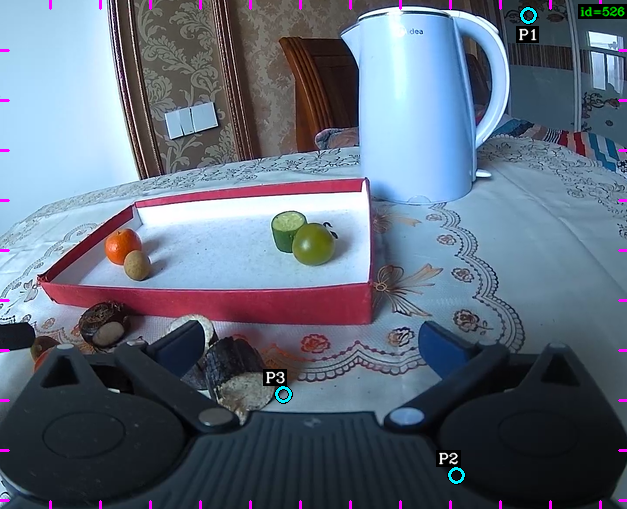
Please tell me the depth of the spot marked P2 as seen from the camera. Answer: I'd estimate 41 millimetres.
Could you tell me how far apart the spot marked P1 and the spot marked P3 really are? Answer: Just about 3837 millimetres.
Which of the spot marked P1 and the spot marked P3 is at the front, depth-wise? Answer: The spot marked P3, it seems.
